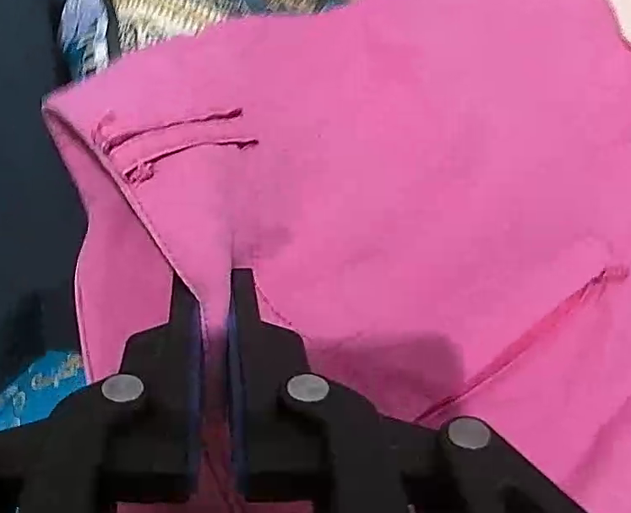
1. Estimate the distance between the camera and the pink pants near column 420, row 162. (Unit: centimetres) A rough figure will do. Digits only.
19
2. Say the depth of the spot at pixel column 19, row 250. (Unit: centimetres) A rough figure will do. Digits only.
15
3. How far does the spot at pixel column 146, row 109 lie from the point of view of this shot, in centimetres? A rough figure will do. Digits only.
16
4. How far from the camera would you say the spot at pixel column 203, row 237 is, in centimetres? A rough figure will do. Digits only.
14
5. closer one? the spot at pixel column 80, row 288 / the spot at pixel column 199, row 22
spot at pixel column 80, row 288
